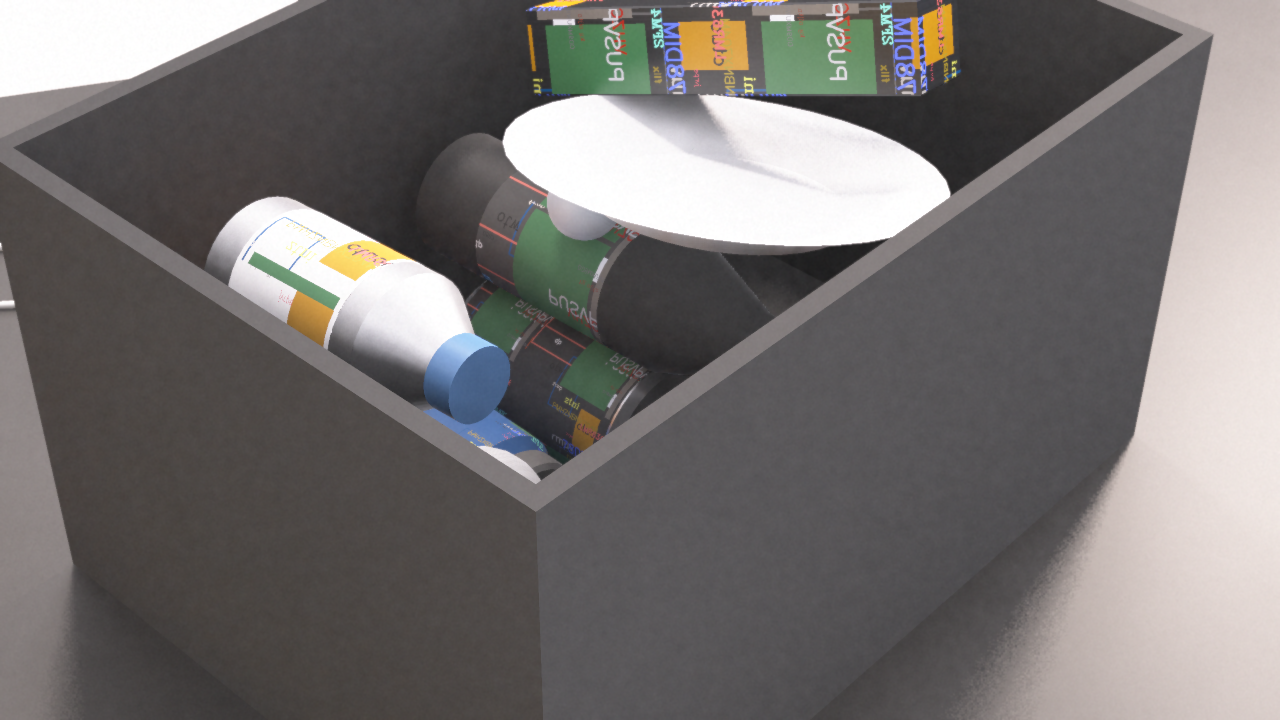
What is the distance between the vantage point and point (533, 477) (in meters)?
0.832

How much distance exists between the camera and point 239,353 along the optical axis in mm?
736

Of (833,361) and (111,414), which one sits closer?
(833,361)

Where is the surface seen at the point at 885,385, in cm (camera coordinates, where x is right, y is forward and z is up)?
(9.2, 79.1, -1.0)

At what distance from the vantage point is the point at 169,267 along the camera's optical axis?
2.448 feet

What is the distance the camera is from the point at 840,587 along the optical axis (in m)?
0.839

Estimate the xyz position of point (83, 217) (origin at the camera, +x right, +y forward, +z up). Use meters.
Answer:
(-0.204, 0.771, 0.052)

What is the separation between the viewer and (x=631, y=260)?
2.939ft

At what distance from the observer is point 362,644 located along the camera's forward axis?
2.546ft

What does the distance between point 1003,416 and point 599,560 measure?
0.859ft

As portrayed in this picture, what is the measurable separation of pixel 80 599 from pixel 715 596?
12.56 inches

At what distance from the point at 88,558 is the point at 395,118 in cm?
24.0

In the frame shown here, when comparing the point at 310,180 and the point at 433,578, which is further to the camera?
the point at 310,180

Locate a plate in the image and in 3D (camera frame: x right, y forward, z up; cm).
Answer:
(724,171), at (3.6, 90.1, 8.1)

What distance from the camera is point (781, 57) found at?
881 millimetres

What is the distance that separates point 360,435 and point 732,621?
166mm

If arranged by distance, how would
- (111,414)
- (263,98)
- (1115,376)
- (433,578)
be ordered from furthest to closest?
(1115,376), (263,98), (111,414), (433,578)

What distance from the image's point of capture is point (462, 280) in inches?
41.38
